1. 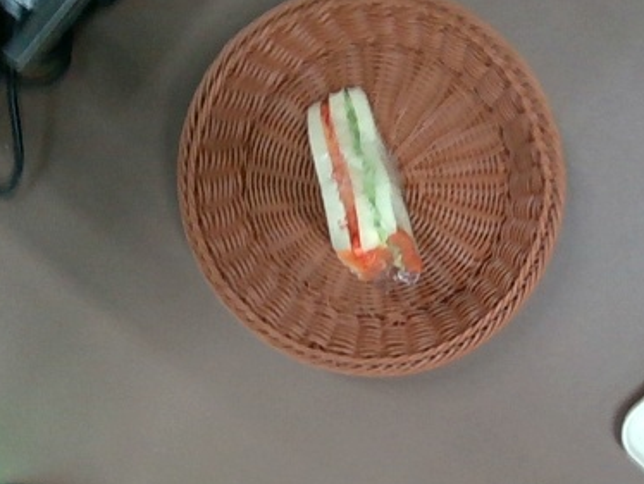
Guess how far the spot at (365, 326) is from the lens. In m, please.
roughly 0.561 meters
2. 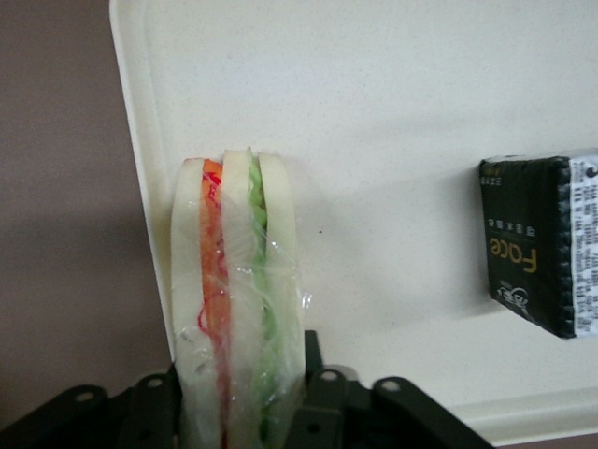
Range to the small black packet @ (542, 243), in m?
roughly 0.145 meters
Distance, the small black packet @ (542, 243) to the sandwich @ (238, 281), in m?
roughly 0.121 meters
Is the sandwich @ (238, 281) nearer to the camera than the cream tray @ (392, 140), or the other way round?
the sandwich
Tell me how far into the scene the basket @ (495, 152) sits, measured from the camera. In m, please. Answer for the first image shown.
roughly 0.523 meters
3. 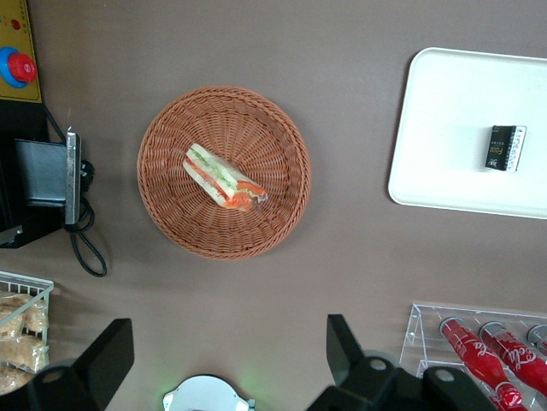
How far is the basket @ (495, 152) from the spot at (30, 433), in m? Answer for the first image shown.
roughly 0.516 meters
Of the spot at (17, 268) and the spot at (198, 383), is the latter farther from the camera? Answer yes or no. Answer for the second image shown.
no
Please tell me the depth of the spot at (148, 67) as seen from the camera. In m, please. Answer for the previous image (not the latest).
roughly 0.169 meters
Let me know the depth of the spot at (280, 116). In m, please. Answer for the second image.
roughly 0.176 meters
